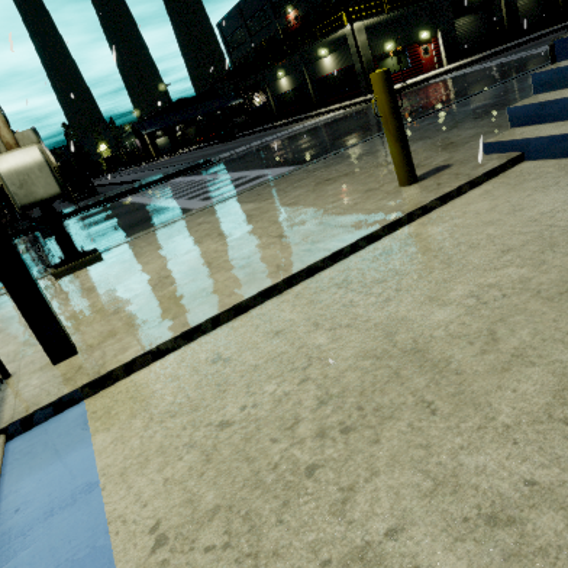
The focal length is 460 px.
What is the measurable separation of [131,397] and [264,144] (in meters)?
23.6

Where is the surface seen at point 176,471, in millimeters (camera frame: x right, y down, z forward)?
(-466, 820, 2101)

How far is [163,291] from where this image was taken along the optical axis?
441 centimetres

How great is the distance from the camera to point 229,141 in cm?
4883

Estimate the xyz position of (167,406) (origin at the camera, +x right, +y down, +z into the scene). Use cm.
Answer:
(-64, 68, 265)

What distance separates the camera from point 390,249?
3.62 m

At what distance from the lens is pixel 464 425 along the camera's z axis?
5.59ft

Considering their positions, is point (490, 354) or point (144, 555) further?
point (490, 354)

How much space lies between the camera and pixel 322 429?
199cm

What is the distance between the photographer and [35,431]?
9.73 ft

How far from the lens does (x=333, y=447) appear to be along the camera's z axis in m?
1.86

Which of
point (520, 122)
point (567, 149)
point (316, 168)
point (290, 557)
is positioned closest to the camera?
point (290, 557)

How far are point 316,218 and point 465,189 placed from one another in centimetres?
156

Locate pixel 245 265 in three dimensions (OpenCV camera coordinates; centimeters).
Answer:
(-34, -17, 425)

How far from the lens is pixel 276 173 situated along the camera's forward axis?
11.9m

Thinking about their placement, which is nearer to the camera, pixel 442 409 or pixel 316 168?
pixel 442 409

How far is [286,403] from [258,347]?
0.70 metres

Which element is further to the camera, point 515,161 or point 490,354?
point 515,161

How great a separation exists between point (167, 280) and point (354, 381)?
9.78ft

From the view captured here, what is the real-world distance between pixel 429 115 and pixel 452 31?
1279 inches

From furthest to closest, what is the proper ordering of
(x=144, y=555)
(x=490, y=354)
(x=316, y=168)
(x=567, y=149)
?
(x=316, y=168)
(x=567, y=149)
(x=490, y=354)
(x=144, y=555)

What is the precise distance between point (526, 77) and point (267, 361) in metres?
11.1

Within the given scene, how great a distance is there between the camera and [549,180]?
379 centimetres
